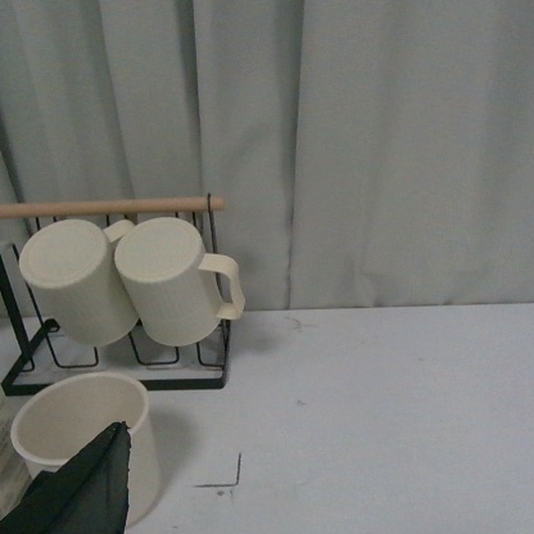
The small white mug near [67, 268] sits 42.1 cm from the camera.
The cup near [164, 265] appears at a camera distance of 42.1 cm.
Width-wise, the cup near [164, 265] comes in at 8.8 cm.
